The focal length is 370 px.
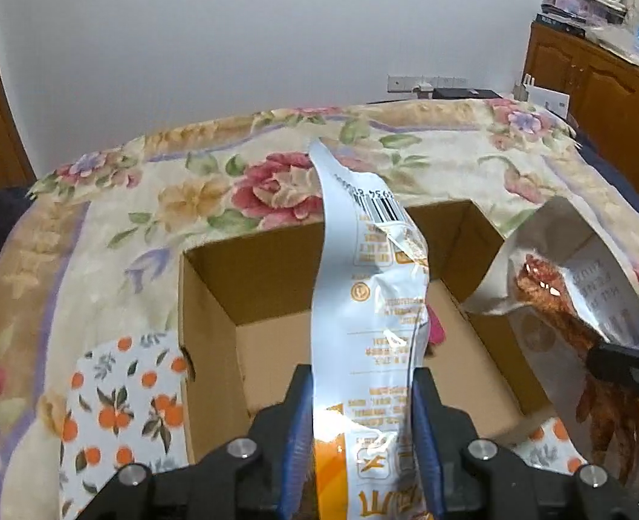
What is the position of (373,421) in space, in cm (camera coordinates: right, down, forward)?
(1.6, 5.0, 10.6)

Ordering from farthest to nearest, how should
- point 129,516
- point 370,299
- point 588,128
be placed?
point 588,128 > point 370,299 > point 129,516

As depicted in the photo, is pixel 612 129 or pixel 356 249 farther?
pixel 612 129

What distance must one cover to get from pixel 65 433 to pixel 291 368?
282 mm

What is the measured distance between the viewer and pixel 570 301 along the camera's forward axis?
130 mm

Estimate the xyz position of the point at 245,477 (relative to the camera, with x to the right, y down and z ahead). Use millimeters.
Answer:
(-18, 48, 73)

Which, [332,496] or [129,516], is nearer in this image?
[129,516]

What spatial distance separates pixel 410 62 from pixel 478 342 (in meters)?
1.562

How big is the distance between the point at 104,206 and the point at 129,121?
1068 millimetres

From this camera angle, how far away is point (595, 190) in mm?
670

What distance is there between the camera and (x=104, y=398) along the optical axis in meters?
0.358

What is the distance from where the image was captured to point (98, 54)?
1.204 m

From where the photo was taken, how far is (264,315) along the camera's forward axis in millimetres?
423

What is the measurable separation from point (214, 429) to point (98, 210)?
56.9 centimetres

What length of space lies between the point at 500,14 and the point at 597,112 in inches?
26.93

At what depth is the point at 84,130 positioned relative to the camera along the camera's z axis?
1416mm

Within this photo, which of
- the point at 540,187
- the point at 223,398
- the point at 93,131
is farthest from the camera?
the point at 93,131

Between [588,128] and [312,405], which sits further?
[588,128]

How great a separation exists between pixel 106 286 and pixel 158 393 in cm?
23.4

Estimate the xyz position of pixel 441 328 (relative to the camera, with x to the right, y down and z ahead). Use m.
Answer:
(0.129, 0.072, 0.376)

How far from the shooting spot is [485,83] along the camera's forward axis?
1.659 metres

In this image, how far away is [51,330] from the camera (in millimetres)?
424

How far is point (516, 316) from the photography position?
14.7cm
